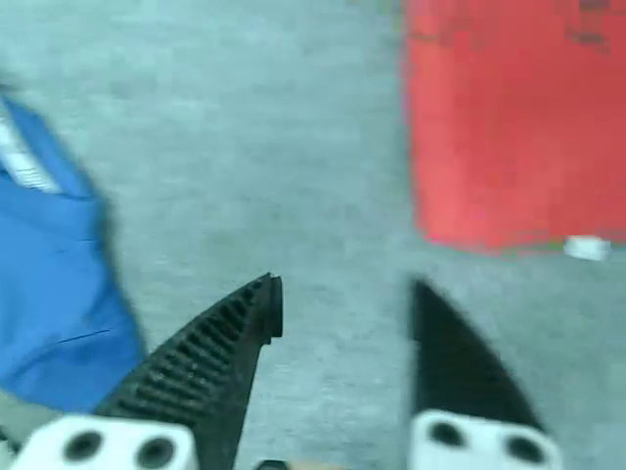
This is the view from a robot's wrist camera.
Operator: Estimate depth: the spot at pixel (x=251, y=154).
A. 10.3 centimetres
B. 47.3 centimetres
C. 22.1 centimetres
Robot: C
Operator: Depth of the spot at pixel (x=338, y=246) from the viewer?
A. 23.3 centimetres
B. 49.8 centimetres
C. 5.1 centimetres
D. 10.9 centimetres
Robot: A
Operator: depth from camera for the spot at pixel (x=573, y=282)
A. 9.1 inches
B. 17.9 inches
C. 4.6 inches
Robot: A
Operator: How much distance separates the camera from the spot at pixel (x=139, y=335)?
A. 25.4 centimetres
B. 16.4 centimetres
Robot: A
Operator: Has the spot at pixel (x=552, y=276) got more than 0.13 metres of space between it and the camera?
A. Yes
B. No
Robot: A
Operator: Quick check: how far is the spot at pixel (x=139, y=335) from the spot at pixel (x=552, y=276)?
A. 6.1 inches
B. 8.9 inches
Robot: B
